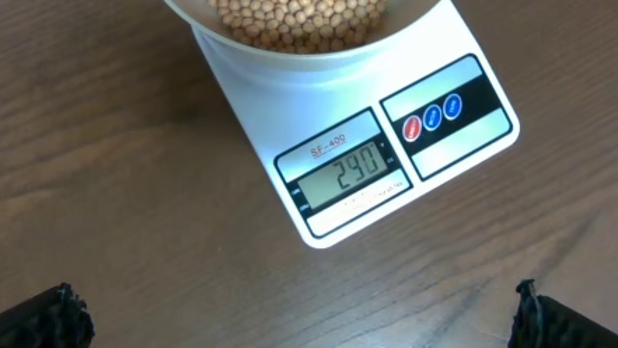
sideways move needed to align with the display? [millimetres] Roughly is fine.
Right by 34 millimeters
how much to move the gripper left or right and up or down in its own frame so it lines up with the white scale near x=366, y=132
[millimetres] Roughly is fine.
Right by 37 millimeters, down by 34 millimeters
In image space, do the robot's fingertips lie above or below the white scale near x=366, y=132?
Below
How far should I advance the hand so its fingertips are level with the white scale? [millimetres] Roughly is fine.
182 millimeters
